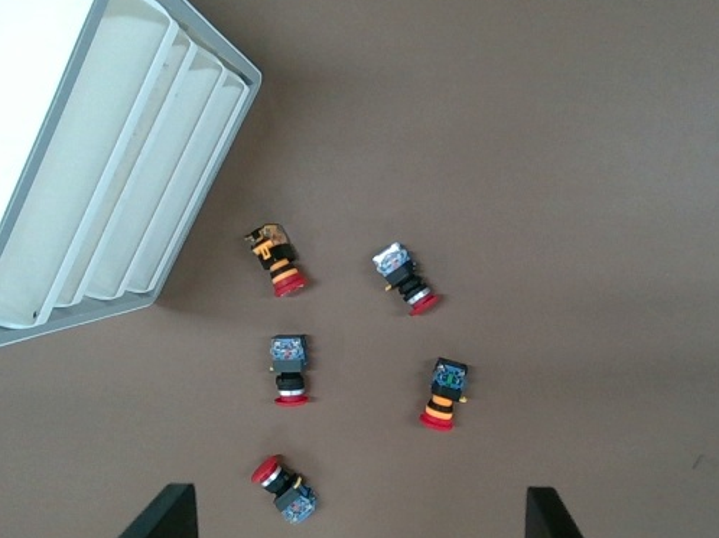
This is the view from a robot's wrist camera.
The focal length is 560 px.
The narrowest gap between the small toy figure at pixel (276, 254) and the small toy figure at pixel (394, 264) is 78 mm.
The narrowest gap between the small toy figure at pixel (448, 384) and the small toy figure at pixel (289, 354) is 131 mm.
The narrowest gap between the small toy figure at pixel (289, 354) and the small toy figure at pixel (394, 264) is 104 mm.
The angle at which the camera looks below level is 82 deg.
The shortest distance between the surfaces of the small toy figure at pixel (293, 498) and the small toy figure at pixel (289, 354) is 65 mm.
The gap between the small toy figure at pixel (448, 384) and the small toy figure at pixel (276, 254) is 168 mm.
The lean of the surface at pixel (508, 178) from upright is 90 deg.
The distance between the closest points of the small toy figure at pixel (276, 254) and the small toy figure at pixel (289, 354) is 43 mm.
